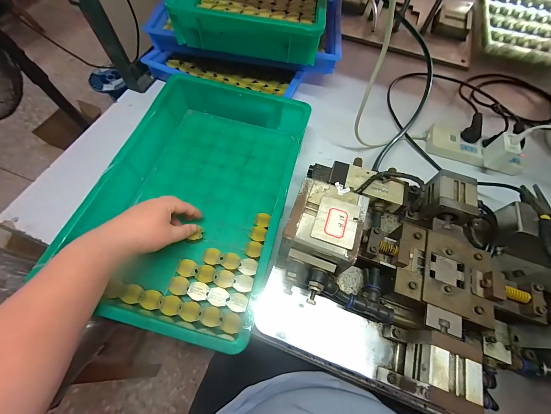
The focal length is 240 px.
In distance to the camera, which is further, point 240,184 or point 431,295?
point 240,184

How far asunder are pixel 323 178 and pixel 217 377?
0.389m

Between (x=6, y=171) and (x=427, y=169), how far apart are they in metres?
1.858

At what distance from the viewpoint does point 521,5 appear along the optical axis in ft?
2.436

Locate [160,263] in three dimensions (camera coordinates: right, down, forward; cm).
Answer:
(-18.7, 9.1, 38.7)

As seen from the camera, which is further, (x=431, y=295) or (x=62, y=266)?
(x=431, y=295)

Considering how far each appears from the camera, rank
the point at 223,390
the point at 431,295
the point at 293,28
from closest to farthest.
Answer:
the point at 431,295 → the point at 223,390 → the point at 293,28

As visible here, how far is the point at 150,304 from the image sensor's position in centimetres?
35.0

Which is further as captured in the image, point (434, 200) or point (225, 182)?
point (225, 182)

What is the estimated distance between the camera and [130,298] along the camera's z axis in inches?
13.66

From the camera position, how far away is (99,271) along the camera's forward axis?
0.864 feet

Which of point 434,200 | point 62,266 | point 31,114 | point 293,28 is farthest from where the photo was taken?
point 31,114

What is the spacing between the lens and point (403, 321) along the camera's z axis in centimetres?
29.9

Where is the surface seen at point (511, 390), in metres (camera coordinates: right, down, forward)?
(0.333, 0.258, 0.336)

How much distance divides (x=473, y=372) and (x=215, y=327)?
0.302 m

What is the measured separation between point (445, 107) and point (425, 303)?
0.557 m

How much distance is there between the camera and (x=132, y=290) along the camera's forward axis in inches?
13.94

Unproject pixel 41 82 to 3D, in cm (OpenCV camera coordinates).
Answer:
(-73.6, -39.1, 74.9)

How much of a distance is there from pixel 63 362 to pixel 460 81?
3.080 feet

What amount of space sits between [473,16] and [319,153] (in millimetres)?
739

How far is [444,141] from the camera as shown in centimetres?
51.2

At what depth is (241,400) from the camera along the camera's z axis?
372mm

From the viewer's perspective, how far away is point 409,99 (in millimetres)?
588
